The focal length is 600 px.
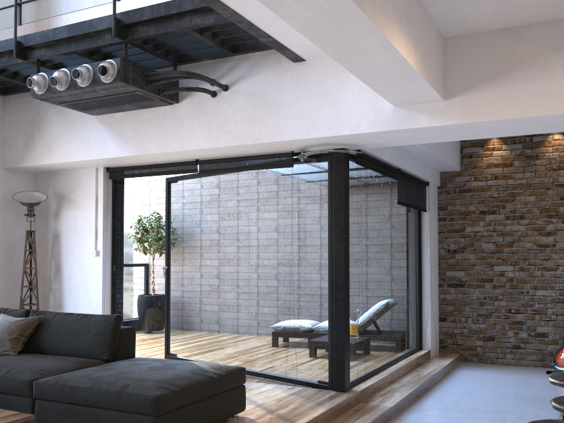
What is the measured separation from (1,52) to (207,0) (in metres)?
2.58

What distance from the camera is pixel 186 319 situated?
6.51 m

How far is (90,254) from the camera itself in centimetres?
618

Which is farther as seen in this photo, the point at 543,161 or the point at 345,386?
the point at 543,161

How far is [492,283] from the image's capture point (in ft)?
24.2

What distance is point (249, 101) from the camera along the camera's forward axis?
16.2ft

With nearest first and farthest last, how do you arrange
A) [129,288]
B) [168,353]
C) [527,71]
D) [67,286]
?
[527,71]
[67,286]
[168,353]
[129,288]

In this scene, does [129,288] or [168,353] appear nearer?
[168,353]

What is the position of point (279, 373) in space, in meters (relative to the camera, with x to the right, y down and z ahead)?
(-0.02, 1.50, 5.49)

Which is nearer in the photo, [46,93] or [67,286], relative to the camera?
[46,93]

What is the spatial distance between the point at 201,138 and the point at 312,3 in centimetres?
266

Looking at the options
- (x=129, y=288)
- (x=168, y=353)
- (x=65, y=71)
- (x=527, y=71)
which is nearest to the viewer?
(x=527, y=71)

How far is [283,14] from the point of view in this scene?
2745 millimetres

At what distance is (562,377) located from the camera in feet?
11.2

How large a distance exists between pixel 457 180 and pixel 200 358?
392cm

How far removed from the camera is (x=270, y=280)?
5637 millimetres

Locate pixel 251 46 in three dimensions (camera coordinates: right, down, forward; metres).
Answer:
(-0.25, -1.33, 4.92)

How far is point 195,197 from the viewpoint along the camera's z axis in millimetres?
6506

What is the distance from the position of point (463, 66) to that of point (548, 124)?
0.72m

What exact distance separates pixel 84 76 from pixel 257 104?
4.47 feet

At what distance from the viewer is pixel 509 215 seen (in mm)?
7344

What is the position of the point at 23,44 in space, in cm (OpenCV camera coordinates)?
(-218, -140, 516)

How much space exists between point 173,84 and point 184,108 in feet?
0.71
